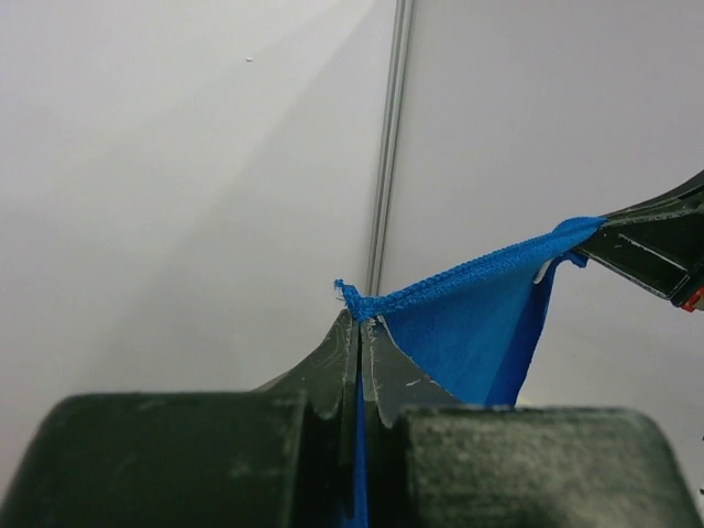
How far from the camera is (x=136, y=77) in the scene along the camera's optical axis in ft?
1.958

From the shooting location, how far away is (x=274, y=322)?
985 millimetres

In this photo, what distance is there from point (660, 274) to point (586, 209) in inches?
21.44

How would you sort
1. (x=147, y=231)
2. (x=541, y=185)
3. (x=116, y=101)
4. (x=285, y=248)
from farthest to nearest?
(x=285, y=248)
(x=541, y=185)
(x=147, y=231)
(x=116, y=101)

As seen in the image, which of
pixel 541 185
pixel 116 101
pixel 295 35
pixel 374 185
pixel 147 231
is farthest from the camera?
pixel 374 185

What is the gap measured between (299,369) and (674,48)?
0.825 m

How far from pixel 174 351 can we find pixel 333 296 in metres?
0.427

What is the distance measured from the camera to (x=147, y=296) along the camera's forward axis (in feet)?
2.385

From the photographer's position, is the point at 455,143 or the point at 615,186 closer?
the point at 615,186

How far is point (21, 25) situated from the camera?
49.1cm

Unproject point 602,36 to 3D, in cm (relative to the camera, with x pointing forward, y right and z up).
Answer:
(70.6, 40.7, 37.9)

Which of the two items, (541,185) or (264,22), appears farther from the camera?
(541,185)

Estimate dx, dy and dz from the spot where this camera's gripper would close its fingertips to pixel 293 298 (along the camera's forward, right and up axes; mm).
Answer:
(855, -151, -60)

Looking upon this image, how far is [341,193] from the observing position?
0.997 meters

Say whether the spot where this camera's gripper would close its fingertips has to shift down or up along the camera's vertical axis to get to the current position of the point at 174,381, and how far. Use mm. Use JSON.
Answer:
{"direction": "down", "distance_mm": 207}

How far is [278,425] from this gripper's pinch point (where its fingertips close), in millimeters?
116

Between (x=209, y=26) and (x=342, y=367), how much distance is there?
0.708 m

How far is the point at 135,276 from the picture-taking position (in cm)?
70.0

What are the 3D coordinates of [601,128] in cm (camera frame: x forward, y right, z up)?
(74.2, 42.5, 23.8)

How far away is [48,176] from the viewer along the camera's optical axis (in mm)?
560

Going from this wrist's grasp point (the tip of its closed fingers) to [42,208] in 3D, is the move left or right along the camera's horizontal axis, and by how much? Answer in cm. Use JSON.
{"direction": "left", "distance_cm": 42.2}

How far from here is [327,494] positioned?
6.1 cm

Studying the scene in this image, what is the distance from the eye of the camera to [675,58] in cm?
65.1

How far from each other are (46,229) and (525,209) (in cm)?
82.1

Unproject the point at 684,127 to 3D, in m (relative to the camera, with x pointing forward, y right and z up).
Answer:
(0.665, 0.512, 0.216)

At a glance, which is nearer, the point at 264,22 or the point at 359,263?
the point at 264,22

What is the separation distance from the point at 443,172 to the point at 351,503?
94.9 centimetres
